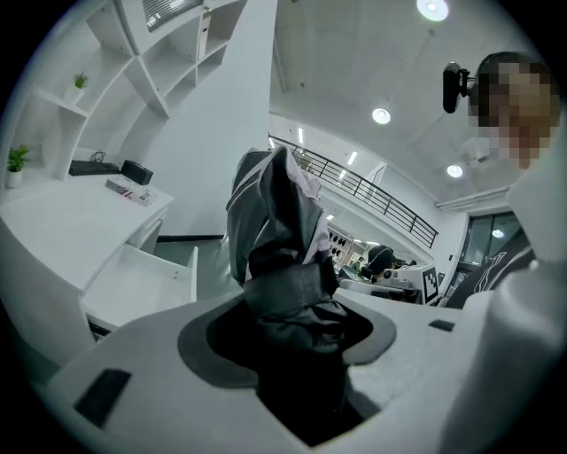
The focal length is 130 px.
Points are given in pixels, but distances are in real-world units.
dist the spot at (396, 223) to the spot at (403, 198) ... 1.38 m
far object the spot at (396, 223) vs the spot at (185, 252) ... the spot at (396, 223)
distance from camera to the spot at (348, 124) ... 3.89 m
the spot at (407, 248) camera depth ... 3.79 m
lens-to-spot at (403, 198) distance ... 4.17 m
the spot at (336, 207) camera range ... 4.57 m
